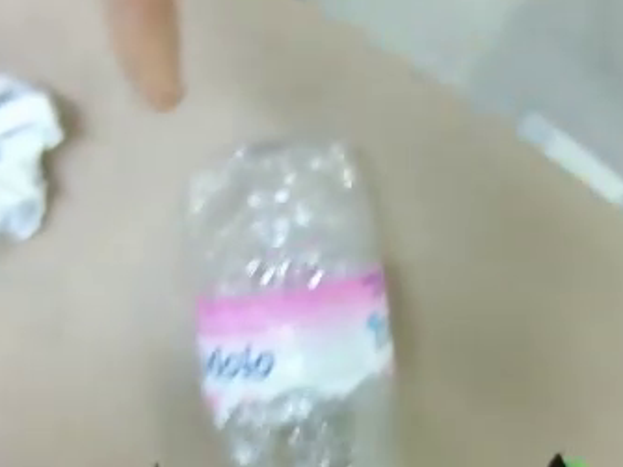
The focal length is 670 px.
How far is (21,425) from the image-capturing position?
9.14 inches

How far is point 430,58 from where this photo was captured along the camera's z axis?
110.9 cm

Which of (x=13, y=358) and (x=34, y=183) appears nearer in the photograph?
(x=34, y=183)

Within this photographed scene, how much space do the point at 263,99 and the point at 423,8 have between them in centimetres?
96.2

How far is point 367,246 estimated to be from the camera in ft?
0.645

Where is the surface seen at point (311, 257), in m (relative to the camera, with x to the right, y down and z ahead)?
(0.000, 0.007, 0.190)

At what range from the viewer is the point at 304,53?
22.5 cm

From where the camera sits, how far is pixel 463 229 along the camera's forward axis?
22.8 cm

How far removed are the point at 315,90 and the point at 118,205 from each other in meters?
0.077

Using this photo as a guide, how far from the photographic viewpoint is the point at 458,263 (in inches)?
8.98

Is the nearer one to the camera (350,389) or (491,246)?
(350,389)

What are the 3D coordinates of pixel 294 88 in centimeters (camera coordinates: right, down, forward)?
(-0.6, -4.9, 22.6)

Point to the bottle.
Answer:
(289, 406)

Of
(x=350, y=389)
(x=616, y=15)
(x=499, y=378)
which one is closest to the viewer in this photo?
(x=350, y=389)

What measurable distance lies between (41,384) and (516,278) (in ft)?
0.566

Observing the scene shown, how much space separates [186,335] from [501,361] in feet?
0.358

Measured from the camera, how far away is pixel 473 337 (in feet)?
0.752

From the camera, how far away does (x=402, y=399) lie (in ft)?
0.755
